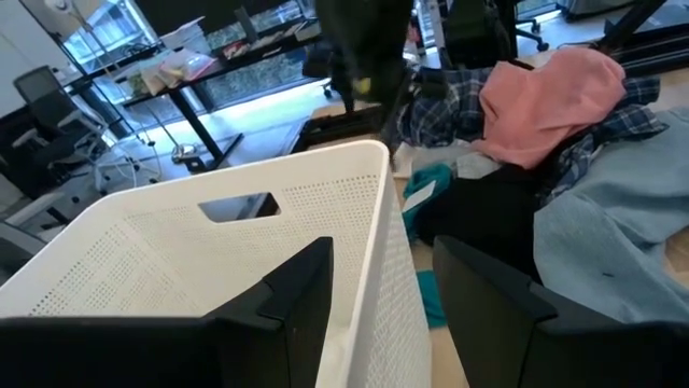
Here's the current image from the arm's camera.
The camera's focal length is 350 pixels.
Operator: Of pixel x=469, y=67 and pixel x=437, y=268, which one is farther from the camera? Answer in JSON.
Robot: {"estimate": "pixel x=469, y=67"}
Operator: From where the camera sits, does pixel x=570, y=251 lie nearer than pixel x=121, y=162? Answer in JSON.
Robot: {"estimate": true}
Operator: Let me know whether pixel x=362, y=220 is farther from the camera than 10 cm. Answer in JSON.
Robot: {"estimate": true}
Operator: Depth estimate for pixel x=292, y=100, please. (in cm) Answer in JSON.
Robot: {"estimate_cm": 344.1}
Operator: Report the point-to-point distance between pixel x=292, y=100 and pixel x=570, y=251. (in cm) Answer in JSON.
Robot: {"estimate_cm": 339.6}
